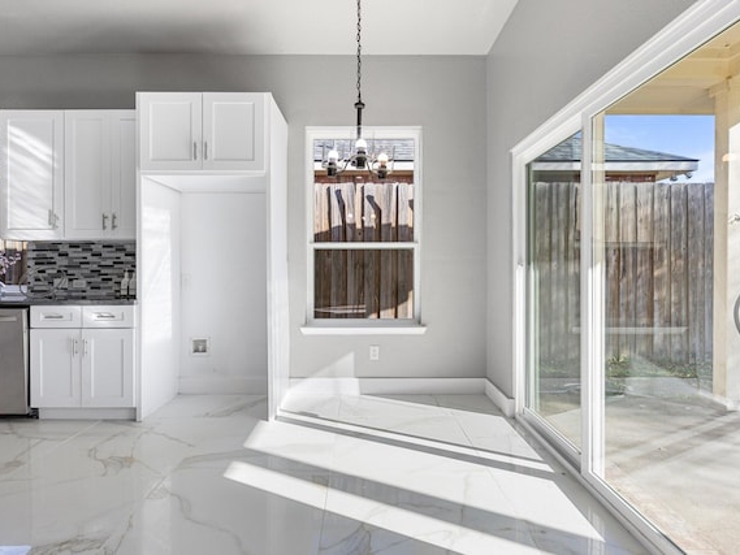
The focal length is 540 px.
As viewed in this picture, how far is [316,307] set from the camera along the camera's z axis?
187 inches

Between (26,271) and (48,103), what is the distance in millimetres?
1443

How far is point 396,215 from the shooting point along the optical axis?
4.79 m

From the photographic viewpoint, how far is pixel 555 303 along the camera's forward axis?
3314 mm

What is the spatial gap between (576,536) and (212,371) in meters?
3.36

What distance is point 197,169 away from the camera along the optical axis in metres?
3.89

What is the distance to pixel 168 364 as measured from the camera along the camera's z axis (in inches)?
176

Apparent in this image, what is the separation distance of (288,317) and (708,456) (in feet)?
11.0

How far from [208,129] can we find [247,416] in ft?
6.92

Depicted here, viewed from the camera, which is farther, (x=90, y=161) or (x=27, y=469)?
(x=90, y=161)

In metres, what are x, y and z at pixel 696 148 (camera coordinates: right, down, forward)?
(1.16, -0.46, 1.93)

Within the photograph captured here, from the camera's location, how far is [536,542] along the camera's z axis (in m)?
2.16

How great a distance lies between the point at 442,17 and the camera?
3987 millimetres

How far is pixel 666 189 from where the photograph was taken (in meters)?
2.10

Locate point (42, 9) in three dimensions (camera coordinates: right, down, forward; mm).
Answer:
(-2331, -1905, 3848)

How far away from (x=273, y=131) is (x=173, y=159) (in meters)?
0.74

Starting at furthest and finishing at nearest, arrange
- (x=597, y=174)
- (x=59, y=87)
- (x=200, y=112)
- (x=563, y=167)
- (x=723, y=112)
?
(x=59, y=87) → (x=200, y=112) → (x=563, y=167) → (x=597, y=174) → (x=723, y=112)

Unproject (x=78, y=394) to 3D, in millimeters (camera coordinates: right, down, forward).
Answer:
(-2112, 849, 3923)

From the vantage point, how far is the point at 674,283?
2.04 m

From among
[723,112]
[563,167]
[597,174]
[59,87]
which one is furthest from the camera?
[59,87]

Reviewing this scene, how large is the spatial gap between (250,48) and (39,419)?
10.9 ft

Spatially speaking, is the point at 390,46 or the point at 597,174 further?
the point at 390,46

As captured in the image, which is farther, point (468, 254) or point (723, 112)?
point (468, 254)
